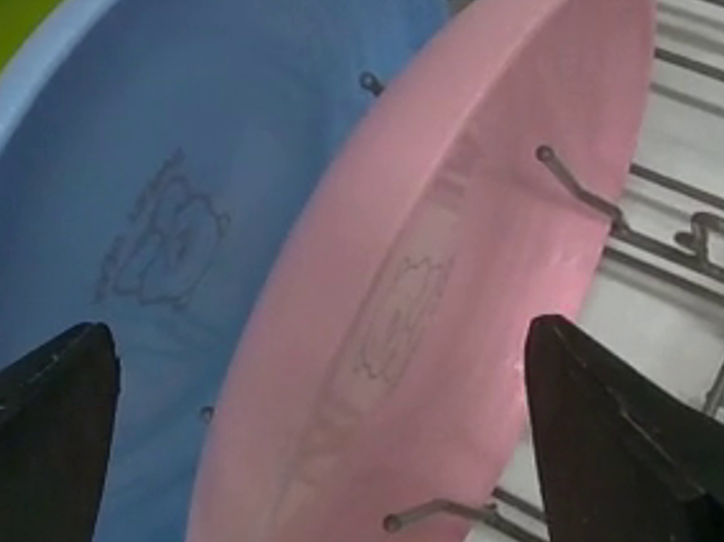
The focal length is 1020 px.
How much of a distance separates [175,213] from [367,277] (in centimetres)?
8.2

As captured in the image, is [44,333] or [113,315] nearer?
[44,333]

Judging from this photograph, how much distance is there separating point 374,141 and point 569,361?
0.087m

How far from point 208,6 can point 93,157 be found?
0.135 ft

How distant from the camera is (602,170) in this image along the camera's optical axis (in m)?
0.302

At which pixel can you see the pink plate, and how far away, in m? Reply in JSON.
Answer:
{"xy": [428, 331], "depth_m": 0.265}

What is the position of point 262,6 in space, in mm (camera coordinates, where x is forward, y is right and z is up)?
(233, -23, 62)

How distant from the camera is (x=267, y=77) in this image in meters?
0.254

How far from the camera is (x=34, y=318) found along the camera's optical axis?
0.218 m

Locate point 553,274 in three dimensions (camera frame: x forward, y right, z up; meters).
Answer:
(0.310, 0.058, -0.001)

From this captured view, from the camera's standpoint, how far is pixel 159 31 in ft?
0.688

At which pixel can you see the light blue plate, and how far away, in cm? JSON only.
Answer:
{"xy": [147, 203], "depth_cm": 24.2}

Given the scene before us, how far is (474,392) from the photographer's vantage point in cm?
29.8

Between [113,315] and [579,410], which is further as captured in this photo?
[113,315]

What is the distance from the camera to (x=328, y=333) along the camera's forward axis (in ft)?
0.625

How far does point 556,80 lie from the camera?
0.246 metres

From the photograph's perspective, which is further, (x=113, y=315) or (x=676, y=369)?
(x=676, y=369)

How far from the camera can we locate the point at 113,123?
215mm

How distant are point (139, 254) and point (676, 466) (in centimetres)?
18.1
